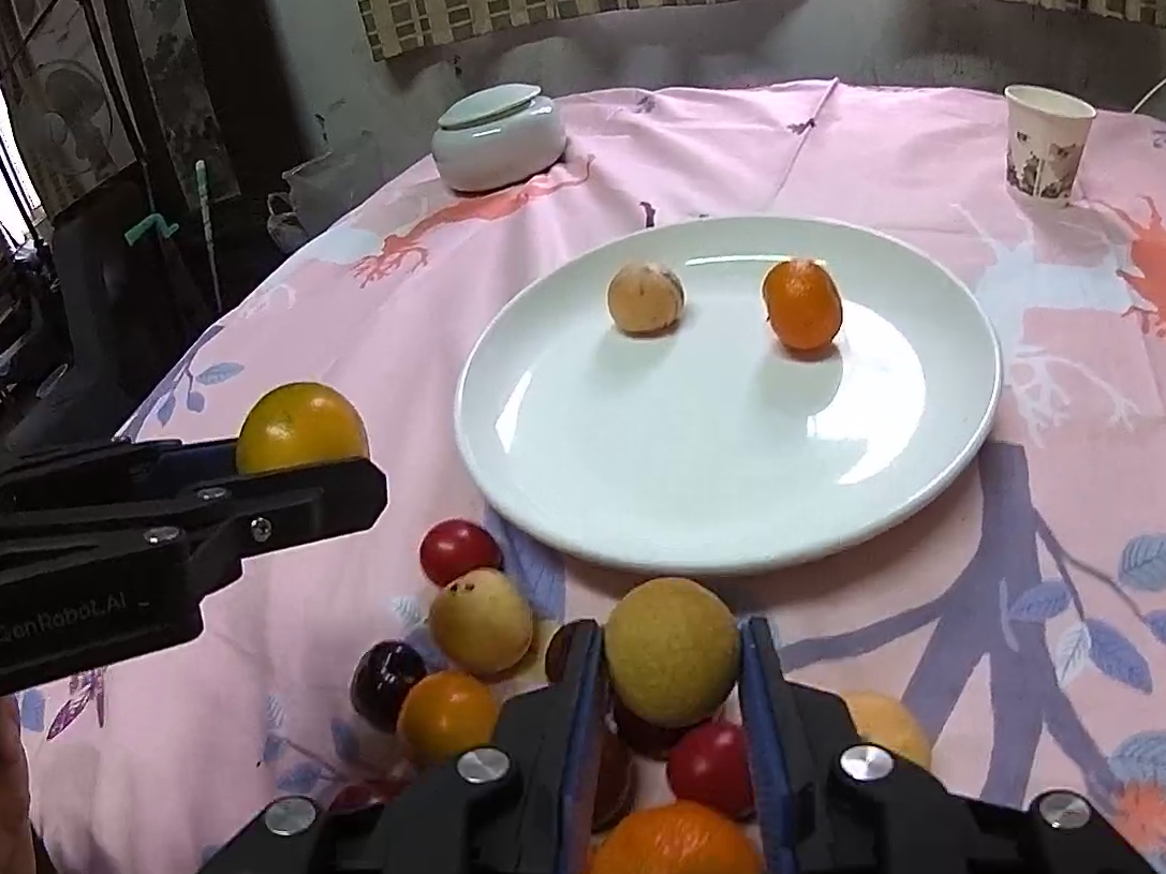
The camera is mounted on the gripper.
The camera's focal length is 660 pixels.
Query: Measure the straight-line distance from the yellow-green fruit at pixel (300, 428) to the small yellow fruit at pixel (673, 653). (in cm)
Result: 11.1
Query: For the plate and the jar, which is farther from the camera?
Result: jar
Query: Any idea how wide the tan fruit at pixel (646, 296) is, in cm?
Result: 4.2
